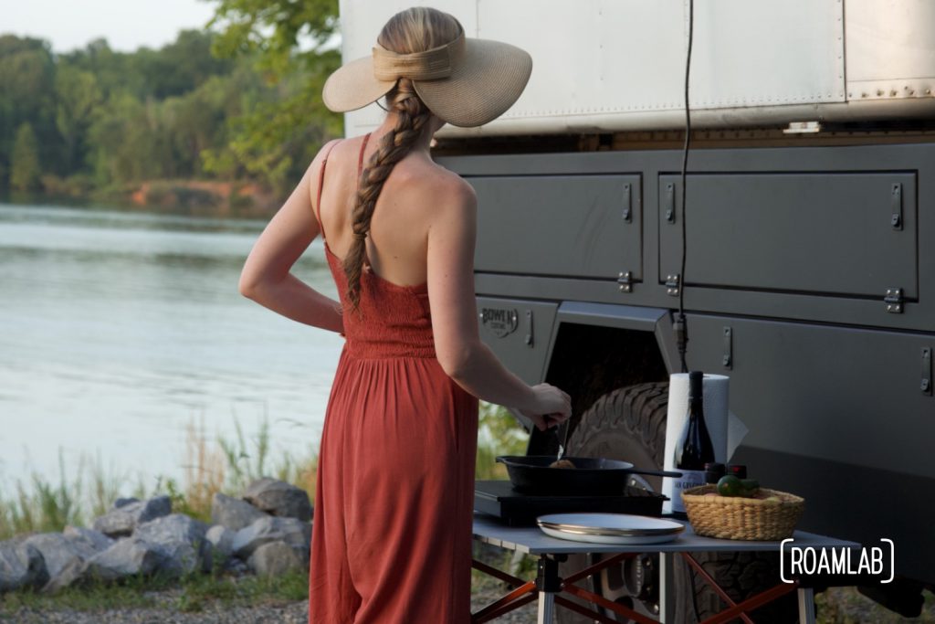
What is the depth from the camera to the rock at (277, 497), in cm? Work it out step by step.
Edges: (242, 494), (313, 508)
True span across the view ≈ 39.6 cm
Span in pixels = √((313 − 242)² + (508 − 494)²) = 72 px
Focal length ≈ 2250 px
Distance from the camera = focal length × true span / span in pixels = 2250 × 39.6 / 72 = 1237.5 cm
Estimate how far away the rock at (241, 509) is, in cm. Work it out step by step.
Edges: (212, 498), (267, 515)
True span across the view ≈ 30.7 cm
Span in pixels = √((267 − 212)² + (515 − 498)²) = 58 px
Distance from the camera = focal length × true span / span in pixels = 2250 × 30.7 / 58 = 1190.9 cm
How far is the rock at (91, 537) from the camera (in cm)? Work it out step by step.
Edges: (65, 527), (106, 548)
True span across the view ≈ 23.3 cm
Span in pixels = √((106 − 65)² + (548 − 527)²) = 46 px
Distance from the camera = focal length × true span / span in pixels = 2250 × 23.3 / 46 = 1139.7 cm
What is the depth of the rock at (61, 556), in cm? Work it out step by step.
Edges: (49, 579), (94, 549)
True span across the view ≈ 25.8 cm
Span in pixels = √((94 − 49)² + (579 − 549)²) = 54 px
Distance from the camera = focal length × true span / span in pixels = 2250 × 25.8 / 54 = 1075.0 cm
